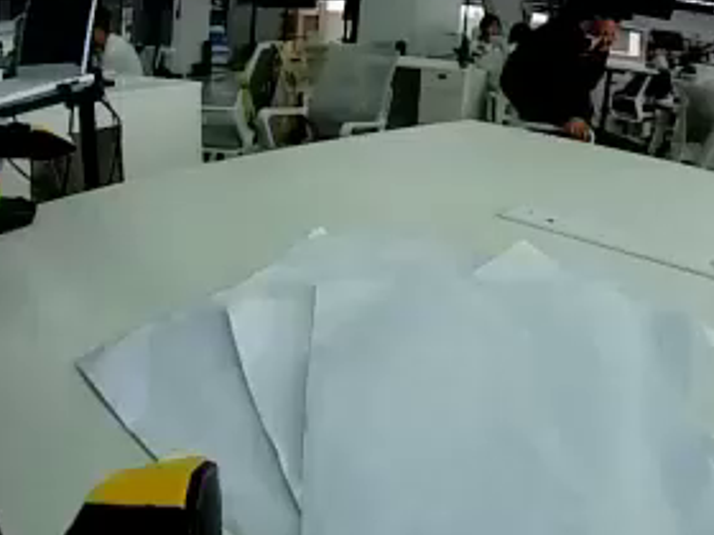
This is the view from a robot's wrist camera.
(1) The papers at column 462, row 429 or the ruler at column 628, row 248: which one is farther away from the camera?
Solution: The ruler is the more distant one.
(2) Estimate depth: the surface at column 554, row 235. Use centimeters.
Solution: The depth is 56.0 centimeters.
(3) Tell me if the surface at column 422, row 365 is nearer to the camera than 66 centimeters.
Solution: yes
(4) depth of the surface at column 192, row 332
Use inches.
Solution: Looks like 15.1 inches.
